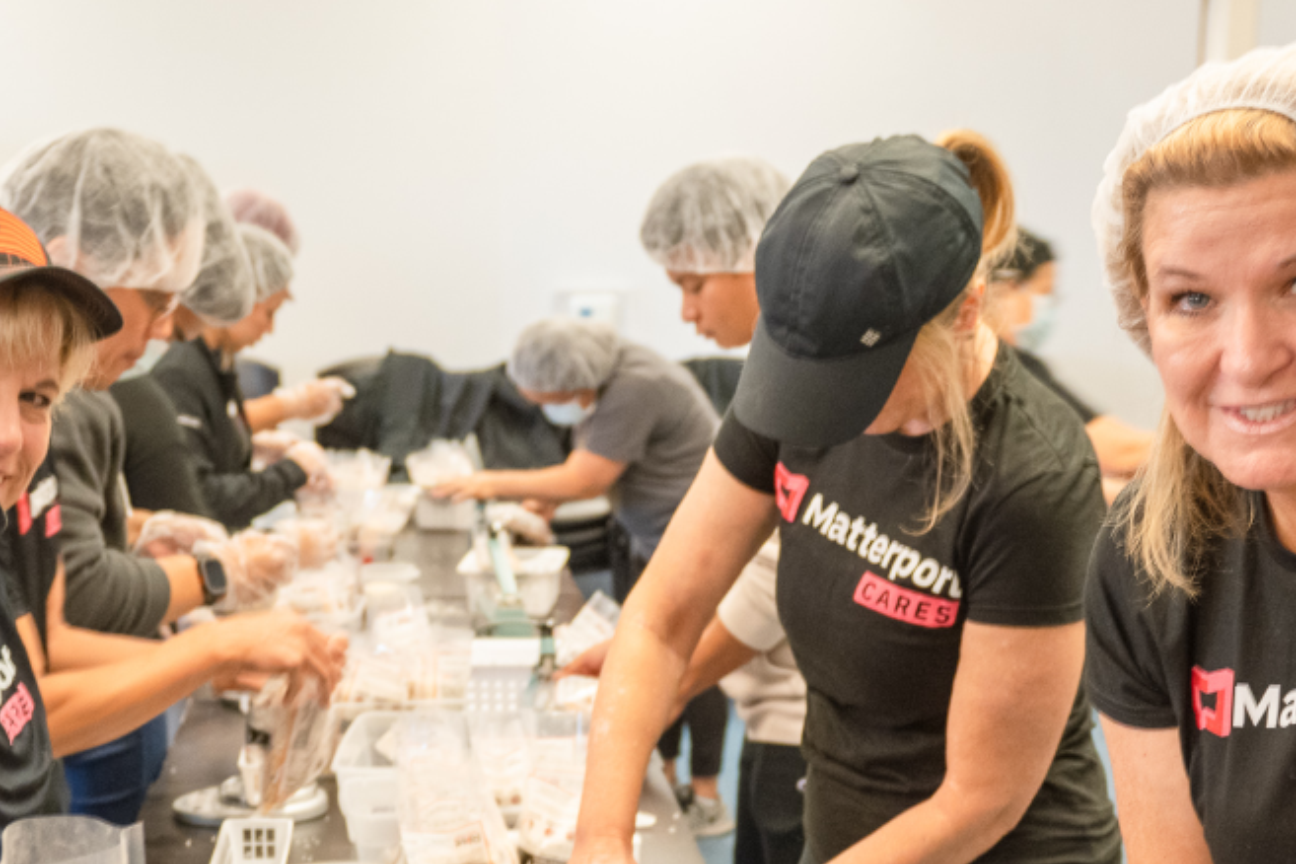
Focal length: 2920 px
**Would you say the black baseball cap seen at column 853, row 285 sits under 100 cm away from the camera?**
No.

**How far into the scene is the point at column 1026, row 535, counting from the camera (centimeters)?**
211.0 cm.

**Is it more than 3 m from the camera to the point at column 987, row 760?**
No.

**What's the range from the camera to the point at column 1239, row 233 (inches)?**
64.2 in.

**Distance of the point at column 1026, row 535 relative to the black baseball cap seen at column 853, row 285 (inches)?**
9.5 in.

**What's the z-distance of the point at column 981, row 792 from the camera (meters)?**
2.138 m.

